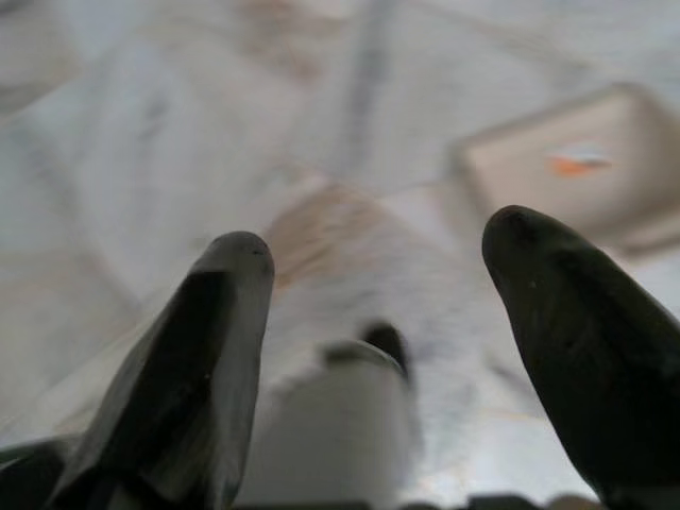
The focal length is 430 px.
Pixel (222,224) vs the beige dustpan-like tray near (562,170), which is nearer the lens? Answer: The beige dustpan-like tray near (562,170)
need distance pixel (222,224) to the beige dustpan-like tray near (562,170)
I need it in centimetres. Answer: 51.5 cm
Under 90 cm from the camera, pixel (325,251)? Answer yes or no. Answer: Yes
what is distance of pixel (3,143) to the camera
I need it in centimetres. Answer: 83.9 cm
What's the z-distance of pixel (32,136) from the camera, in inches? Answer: 32.6 in
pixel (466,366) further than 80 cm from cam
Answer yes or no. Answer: No
